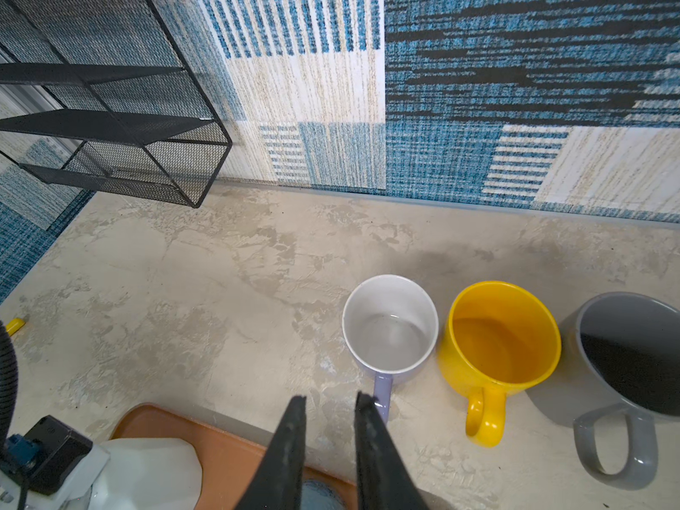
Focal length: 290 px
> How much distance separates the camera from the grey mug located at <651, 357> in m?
0.236 m.
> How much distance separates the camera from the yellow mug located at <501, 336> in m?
0.309 m.
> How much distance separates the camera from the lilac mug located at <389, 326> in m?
0.346 m.
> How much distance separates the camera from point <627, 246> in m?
0.359 m.
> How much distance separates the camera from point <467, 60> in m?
0.305 m.
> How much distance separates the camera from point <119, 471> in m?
0.224 m.
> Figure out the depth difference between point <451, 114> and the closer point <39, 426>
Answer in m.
0.163 m.
